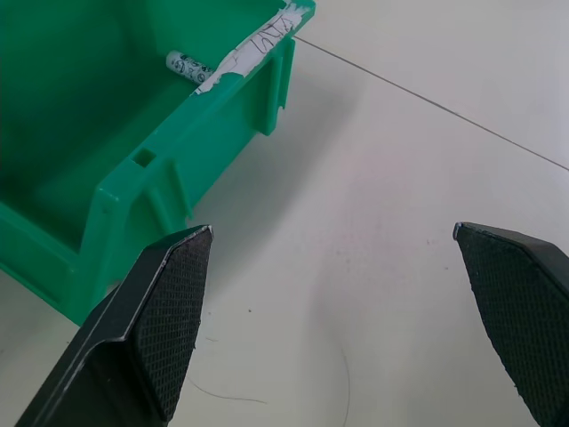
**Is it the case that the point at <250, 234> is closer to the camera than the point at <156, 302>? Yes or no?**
no

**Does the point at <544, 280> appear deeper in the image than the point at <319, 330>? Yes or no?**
no

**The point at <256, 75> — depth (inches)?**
approximately 7.1 inches

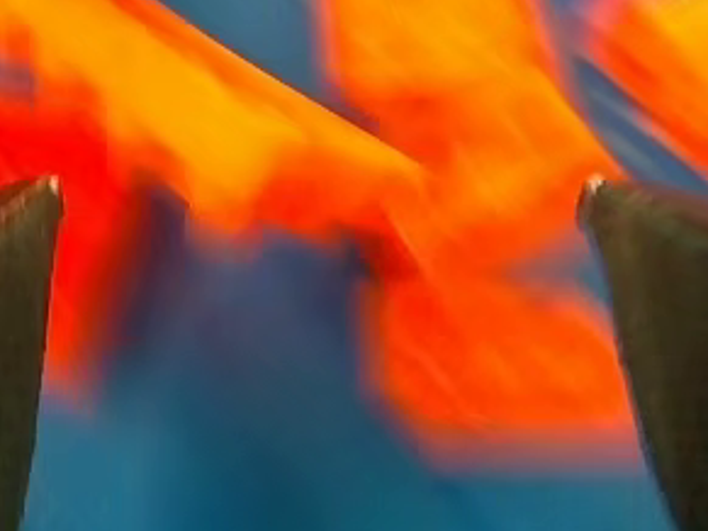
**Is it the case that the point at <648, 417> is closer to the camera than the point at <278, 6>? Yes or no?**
yes

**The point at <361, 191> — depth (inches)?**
approximately 5.5 inches

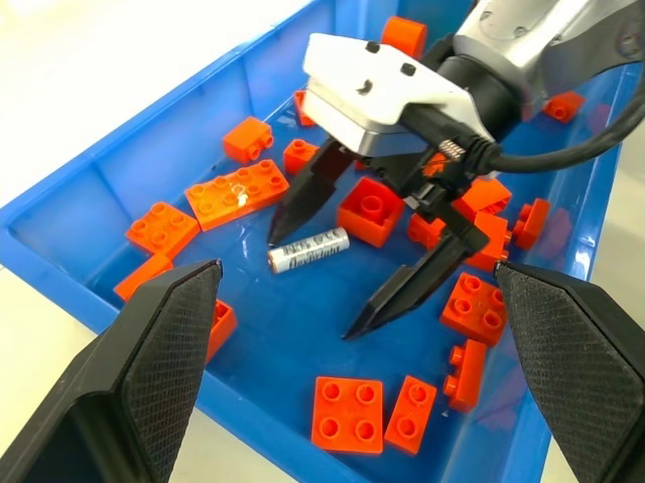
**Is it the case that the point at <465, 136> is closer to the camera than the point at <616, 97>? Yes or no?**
yes

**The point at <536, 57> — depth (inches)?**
approximately 6.1 inches

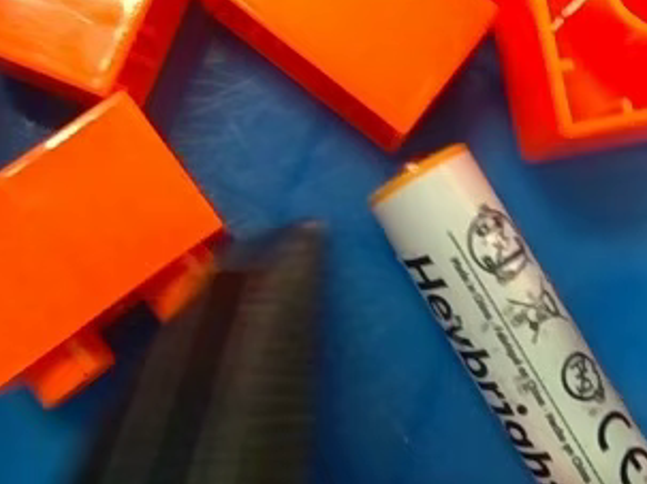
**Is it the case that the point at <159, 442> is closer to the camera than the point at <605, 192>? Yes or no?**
yes

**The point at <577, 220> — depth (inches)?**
approximately 4.6 inches

